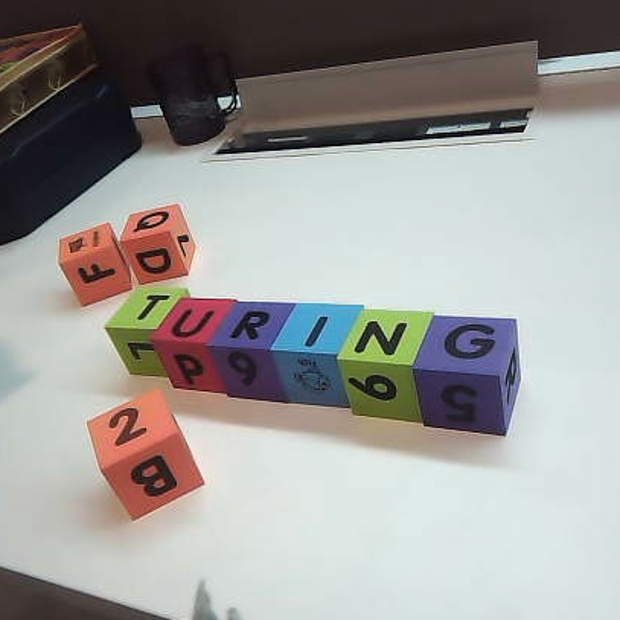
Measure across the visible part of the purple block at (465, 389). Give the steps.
Actual size ≈ 6.7 cm
Opposite edges: (464, 430), (469, 319)
Size in the image = √((469 - 464)² + (430 - 319)²) = 111 px
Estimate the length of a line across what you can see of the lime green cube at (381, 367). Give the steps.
Actual size ≈ 6.8 cm
Opposite edges: (377, 416), (387, 311)
Size in the image = √((387 - 377)² + (416 - 311)²) = 105 px
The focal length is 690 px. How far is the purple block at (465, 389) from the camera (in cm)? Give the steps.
Depth = focal length · actual size / size in the image = 690 · 6.7 / 111 = 41.6 cm
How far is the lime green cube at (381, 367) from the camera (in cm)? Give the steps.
Depth = focal length · actual size / size in the image = 690 · 6.8 / 105 = 44.7 cm
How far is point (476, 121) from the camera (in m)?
0.737
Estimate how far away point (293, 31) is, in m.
0.845
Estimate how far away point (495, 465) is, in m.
0.396
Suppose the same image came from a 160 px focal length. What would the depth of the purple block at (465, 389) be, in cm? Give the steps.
Depth = focal length · actual size / size in the image = 160 · 6.7 / 111 = 9.7 cm
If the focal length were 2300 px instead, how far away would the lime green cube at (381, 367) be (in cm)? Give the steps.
Depth = focal length · actual size / size in the image = 2300 · 6.8 / 105 = 149.0 cm
